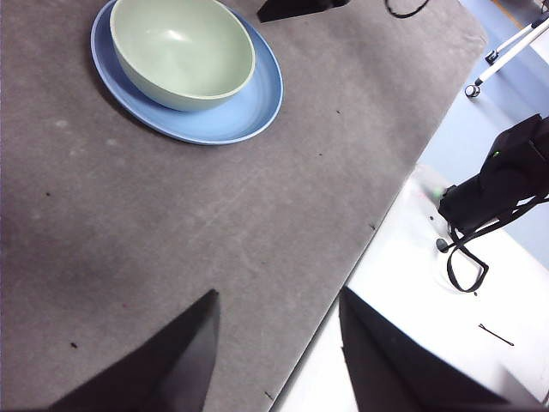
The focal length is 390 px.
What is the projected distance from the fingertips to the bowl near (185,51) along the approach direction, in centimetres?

36.7 cm

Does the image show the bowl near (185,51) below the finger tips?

no

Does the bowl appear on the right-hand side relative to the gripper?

no

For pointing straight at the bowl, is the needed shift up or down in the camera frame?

up

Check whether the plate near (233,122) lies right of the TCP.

no

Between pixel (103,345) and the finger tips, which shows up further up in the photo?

the finger tips

